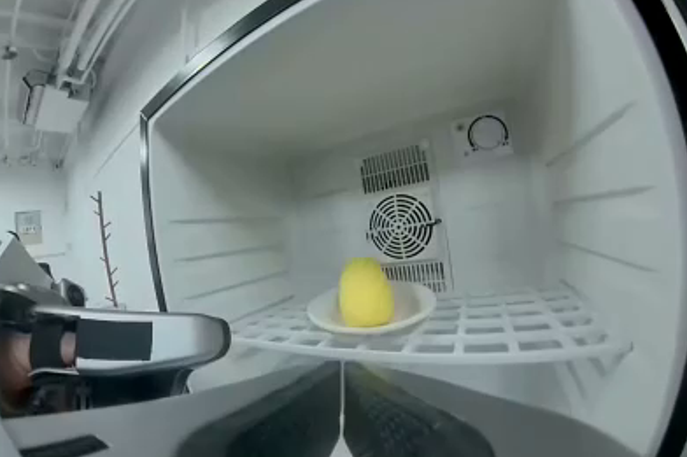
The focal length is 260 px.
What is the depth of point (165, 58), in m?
1.360
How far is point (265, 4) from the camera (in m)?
0.148
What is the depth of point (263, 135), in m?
0.307
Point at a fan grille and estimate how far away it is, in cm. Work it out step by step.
Pixel: (400, 224)
Opposite edges: (387, 254), (415, 197)
Span in pixels = sqrt((415 - 387)^2 + (254 - 197)^2) = 64 px
True span ≈ 7.9 cm
Depth = focal length * true span / span in pixels = 260 * 7.9 / 64 = 32.1 cm
